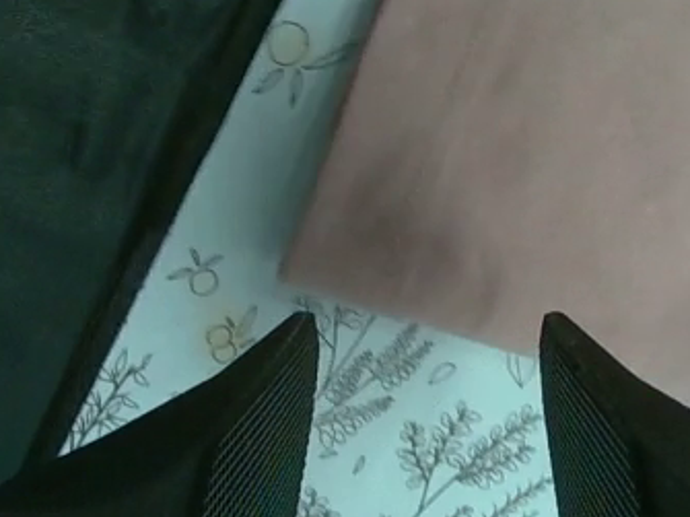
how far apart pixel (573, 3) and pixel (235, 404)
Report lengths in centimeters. 11.2 centimetres or so.
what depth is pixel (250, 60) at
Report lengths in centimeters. Somewhere near 16.0 centimetres.
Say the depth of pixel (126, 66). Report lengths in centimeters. Depth: 15.7 centimetres.
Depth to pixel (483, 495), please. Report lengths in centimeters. It's 20.0 centimetres away.
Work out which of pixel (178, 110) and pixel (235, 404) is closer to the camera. Pixel (235, 404) is closer.
